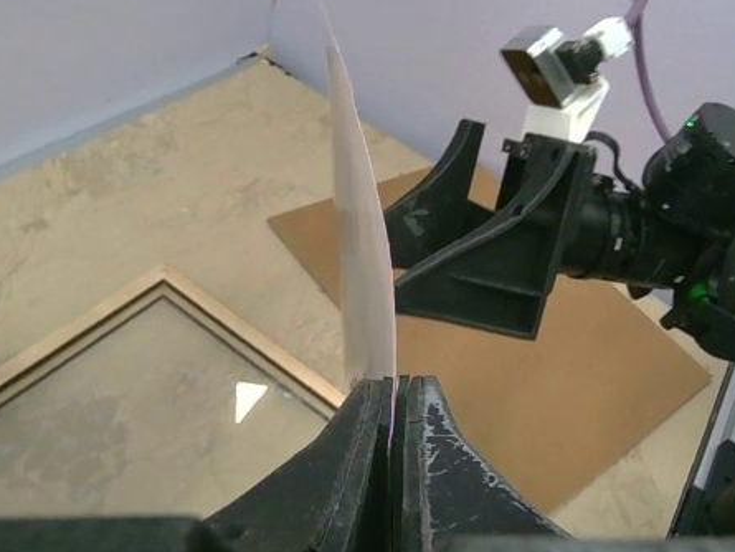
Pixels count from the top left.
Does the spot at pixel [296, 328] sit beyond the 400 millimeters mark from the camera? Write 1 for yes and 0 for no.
1
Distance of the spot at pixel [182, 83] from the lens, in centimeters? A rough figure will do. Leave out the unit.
90
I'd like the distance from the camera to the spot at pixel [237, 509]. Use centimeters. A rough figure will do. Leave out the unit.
8
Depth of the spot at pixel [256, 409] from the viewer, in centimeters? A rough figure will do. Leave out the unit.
61
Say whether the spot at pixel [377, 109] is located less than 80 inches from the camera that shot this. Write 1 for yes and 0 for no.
1
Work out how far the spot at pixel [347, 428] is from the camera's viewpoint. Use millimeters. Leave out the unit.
110
